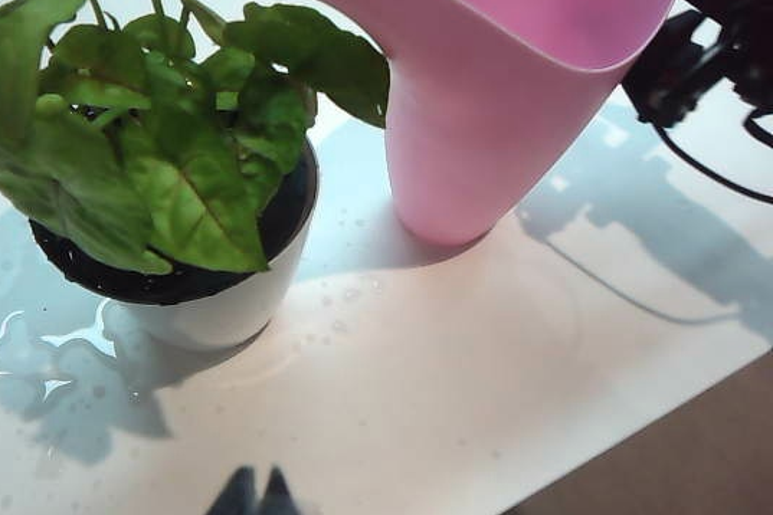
Getting the fingertips onto the watering can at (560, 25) requires moving 14.2 cm to the right, 0.1 cm up and 32.4 cm forward.
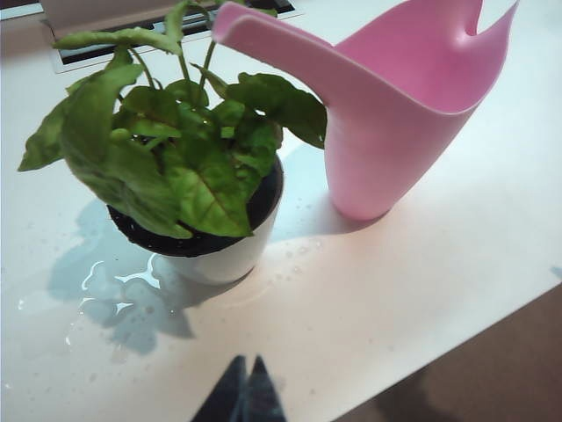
Getting the fingertips onto the watering can requires moving 6.3 cm to the right, 1.8 cm up and 19.4 cm forward.
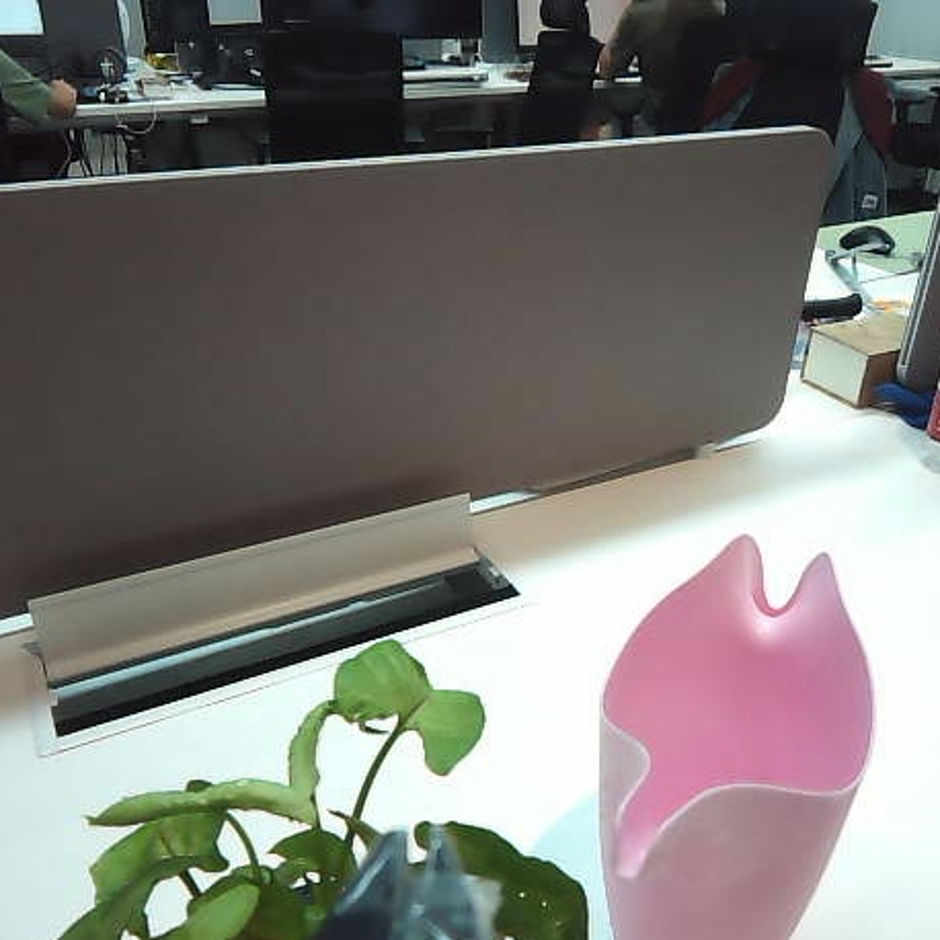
Getting the fingertips onto the potted plant requires moving 6.8 cm to the left, 18.4 cm down and 13.7 cm forward.
